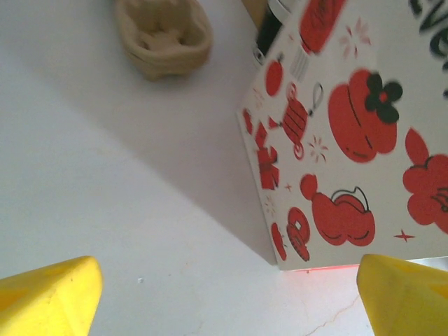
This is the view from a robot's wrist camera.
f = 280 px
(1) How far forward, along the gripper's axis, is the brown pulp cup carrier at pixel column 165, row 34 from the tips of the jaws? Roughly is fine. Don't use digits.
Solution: thirty-three centimetres
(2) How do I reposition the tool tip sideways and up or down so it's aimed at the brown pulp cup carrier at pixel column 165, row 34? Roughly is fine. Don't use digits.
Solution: left eight centimetres, then up seven centimetres
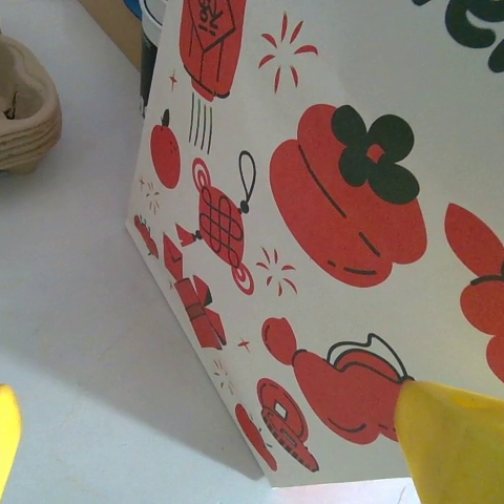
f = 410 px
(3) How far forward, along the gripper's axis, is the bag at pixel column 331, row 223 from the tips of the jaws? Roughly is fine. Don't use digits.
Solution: six centimetres
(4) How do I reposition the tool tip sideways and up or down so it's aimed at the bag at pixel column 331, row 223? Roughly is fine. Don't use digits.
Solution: right four centimetres, then up two centimetres
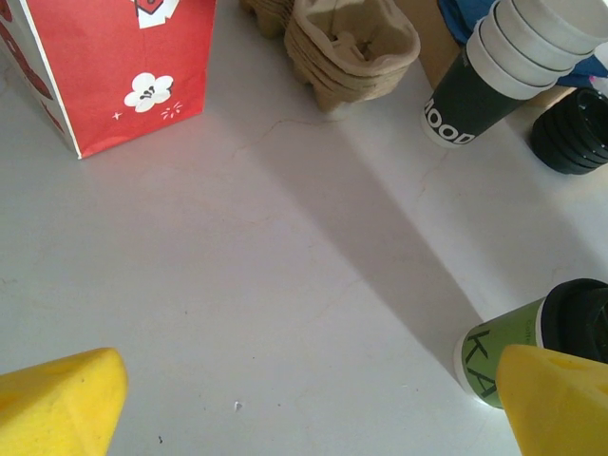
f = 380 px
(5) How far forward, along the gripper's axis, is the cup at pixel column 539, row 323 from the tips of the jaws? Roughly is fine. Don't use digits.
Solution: eleven centimetres
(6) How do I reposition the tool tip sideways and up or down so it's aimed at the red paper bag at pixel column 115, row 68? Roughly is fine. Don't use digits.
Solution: left twelve centimetres, then up six centimetres
